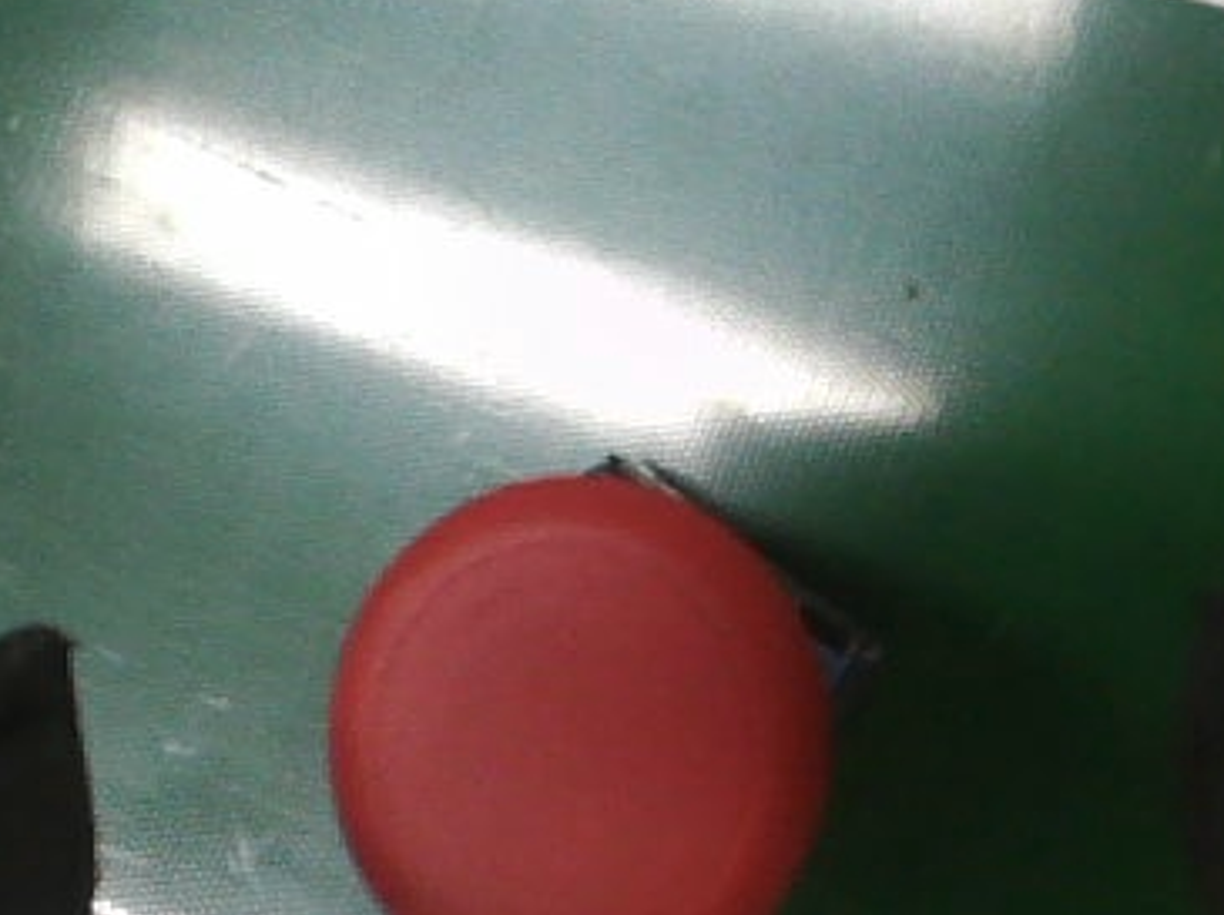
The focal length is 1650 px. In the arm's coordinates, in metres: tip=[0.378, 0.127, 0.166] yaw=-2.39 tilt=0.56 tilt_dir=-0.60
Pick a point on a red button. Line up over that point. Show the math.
Red button: pixel (581, 712)
Going straight down, the gripper lands at: (673, 734)
Gap right in the image ≈ -0.007 m
Gap up in the image ≈ 0.003 m
Image right, in the arm's axes = (cos(yaw), sin(yaw)) = (cos(-2.39), sin(-2.39)) = (-0.731, -0.683)
Image up, in the arm's axes = (-sin(yaw), cos(yaw)) = (0.683, -0.731)
Move = gap right × image right + gap up × image up = -0.007 × (-0.731, -0.683) + 0.003 × (0.683, -0.731) = (0.007, 0.003) m
New position = tip + move = (0.378, 0.127) + (0.007, 0.003) = (0.385, 0.130) m
Length of the move = √(0.007² + 0.003²) = 0.008 m
Lined up already (within 0.02 m)? 0.008 < 0.02, so yes
